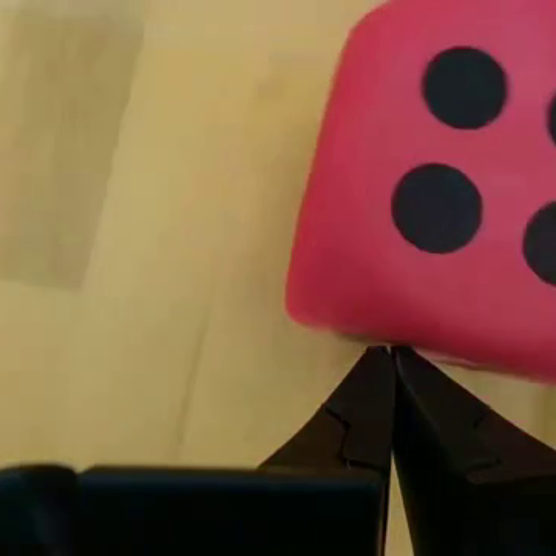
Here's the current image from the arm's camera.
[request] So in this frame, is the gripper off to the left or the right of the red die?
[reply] left
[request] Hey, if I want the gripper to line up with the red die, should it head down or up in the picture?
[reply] up
